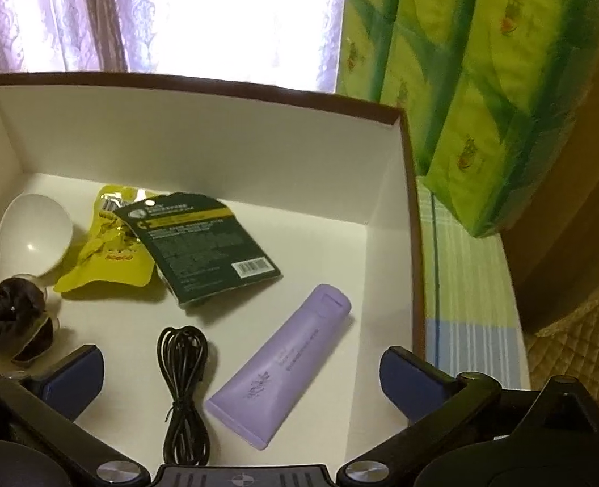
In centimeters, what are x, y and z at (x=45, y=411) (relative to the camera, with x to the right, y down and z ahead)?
(-4.8, 3.3, 6.7)

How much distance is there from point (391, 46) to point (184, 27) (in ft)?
3.56

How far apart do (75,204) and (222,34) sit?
1.10 m

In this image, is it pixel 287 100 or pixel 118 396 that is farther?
pixel 287 100

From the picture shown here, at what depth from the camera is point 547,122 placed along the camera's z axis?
27.1 centimetres

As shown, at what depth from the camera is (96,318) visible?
10.88 inches

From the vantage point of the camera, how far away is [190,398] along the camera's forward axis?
24.0 cm

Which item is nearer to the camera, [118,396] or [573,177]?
[118,396]

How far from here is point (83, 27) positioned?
3.837 ft

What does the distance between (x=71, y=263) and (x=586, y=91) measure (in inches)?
17.11

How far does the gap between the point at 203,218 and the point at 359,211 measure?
126 millimetres

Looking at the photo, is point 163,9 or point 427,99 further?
point 163,9

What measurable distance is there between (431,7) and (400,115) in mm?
123

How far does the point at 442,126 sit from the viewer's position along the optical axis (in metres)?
0.35

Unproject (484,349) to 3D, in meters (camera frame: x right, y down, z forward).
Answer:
(0.145, 0.080, 0.301)

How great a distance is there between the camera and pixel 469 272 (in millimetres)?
346

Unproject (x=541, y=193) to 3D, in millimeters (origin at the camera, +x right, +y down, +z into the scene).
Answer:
(377, -77, 579)

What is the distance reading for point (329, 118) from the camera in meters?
0.28

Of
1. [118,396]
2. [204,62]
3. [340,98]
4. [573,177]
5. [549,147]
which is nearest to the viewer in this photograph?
[118,396]

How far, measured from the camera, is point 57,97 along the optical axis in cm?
28.6

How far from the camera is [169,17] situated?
3.888 ft

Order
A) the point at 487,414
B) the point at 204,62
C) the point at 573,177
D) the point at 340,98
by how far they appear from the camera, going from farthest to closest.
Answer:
the point at 204,62 > the point at 573,177 > the point at 340,98 > the point at 487,414

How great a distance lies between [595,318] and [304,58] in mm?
1117
